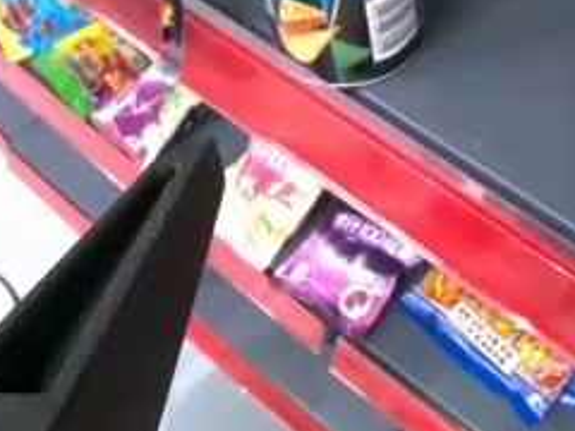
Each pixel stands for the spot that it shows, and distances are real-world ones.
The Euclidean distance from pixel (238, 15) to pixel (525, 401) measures 16 inches.
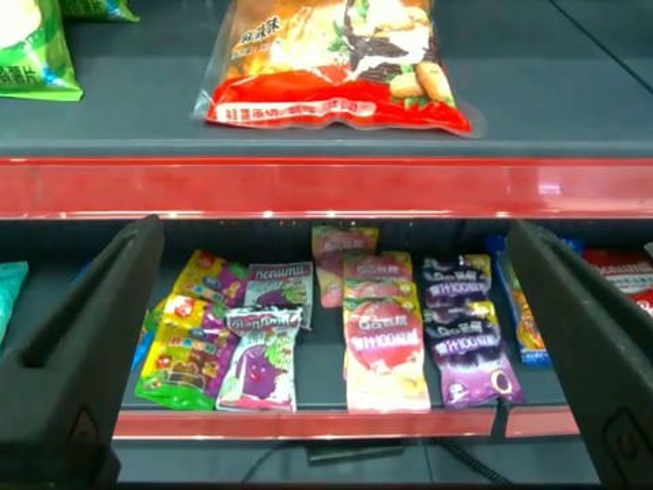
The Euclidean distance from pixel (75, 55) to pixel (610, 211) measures 17 inches.
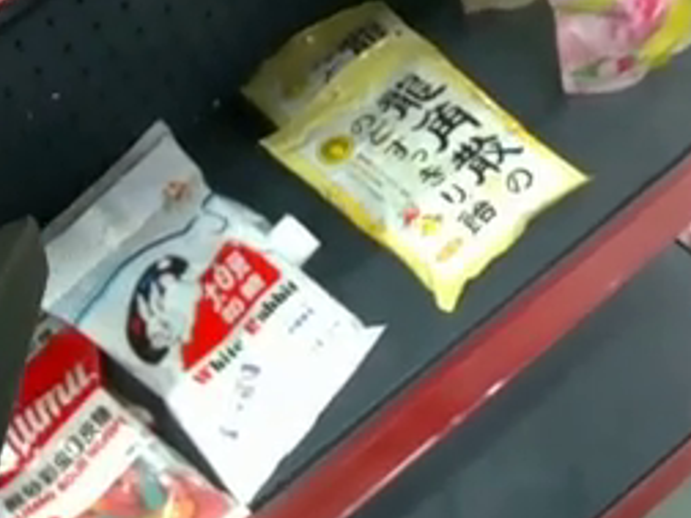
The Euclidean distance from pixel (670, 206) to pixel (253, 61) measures 13 inches.
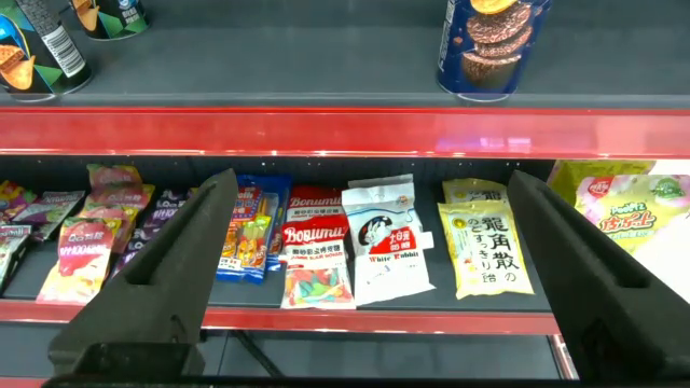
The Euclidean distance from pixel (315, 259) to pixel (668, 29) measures 21 inches.
